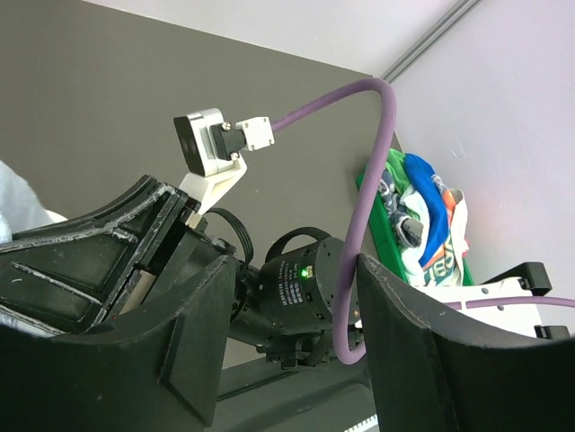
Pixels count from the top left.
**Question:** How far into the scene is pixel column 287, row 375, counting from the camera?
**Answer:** 58.2 centimeters from the camera.

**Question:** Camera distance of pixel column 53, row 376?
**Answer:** 4.4 centimeters or so.

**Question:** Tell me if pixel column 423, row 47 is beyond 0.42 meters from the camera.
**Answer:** yes

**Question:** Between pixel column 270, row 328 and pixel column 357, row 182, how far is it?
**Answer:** Around 65.1 centimeters.

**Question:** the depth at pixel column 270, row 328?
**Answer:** Around 26.5 centimeters.

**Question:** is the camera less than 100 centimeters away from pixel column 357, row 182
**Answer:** yes

